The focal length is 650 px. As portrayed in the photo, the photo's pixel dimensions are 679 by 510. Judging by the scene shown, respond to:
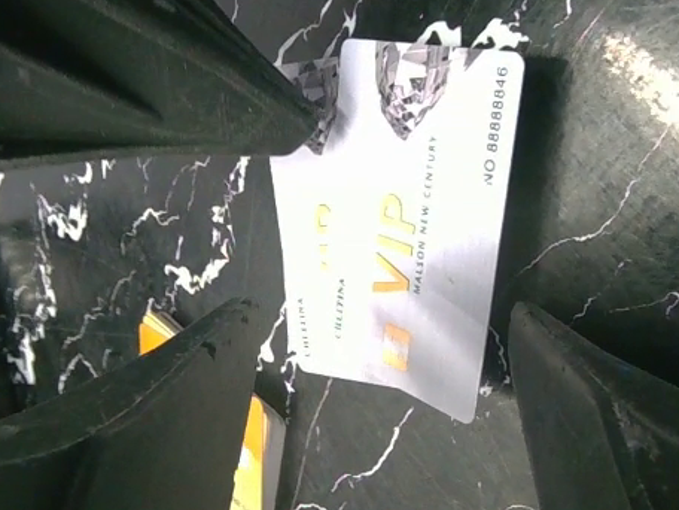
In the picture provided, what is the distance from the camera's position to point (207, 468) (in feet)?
0.374

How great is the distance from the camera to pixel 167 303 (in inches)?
11.06

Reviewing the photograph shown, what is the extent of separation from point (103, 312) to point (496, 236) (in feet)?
0.822

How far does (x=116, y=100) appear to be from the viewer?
14.7 cm

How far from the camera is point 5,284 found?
1.474 feet

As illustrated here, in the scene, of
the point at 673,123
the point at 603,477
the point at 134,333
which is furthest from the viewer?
the point at 134,333

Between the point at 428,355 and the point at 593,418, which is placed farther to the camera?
the point at 428,355

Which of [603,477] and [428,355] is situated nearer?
[603,477]

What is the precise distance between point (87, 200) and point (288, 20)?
0.177 metres

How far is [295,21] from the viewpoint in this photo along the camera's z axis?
0.630 feet

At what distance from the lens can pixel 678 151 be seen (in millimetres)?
117

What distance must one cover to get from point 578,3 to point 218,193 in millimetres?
147

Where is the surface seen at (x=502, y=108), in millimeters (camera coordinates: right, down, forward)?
(34, -31, 131)

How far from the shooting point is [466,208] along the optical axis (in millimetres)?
142

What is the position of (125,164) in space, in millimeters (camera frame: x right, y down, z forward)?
(-93, -40, 290)

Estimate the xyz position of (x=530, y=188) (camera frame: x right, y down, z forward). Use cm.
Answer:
(4.4, -1.5, 14.3)

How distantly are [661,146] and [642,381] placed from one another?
5.1cm

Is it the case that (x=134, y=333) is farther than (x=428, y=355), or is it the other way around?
(x=134, y=333)

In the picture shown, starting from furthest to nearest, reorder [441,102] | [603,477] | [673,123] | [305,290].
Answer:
[305,290], [441,102], [673,123], [603,477]

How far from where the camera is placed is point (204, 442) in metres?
0.112

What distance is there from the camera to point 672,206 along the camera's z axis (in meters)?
0.120

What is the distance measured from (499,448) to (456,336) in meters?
0.034

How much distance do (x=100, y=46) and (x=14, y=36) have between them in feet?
0.053
